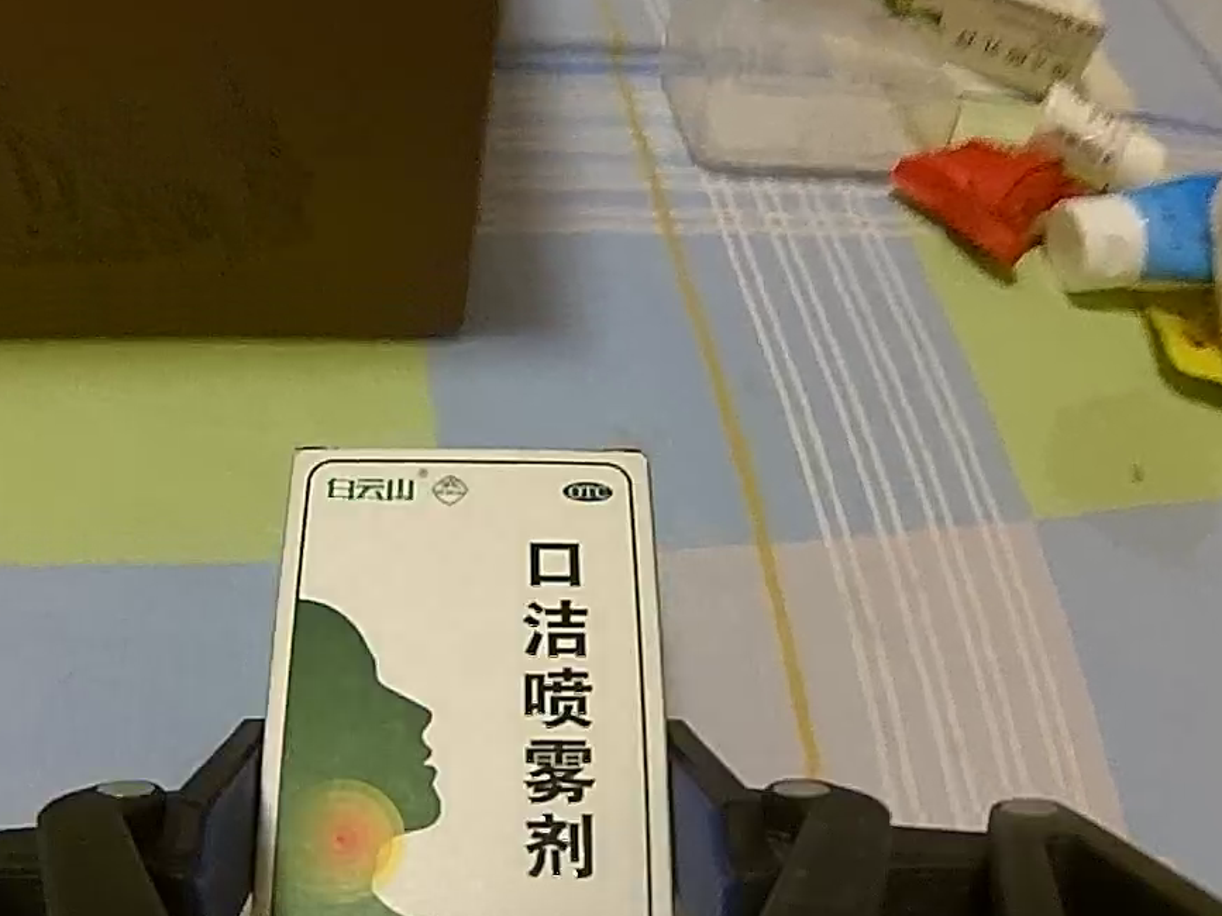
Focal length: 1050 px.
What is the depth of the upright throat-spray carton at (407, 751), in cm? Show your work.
Physical span ≈ 5.2 cm
Opposite edges: (265, 751), (665, 751)
Apparent span = 665 - 265 = 400 px
Distance = focal length × physical span / apparent span = 1050 × 5.2 / 400 = 13.7 cm
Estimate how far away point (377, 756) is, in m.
0.131
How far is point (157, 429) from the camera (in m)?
0.234
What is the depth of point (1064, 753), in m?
0.203
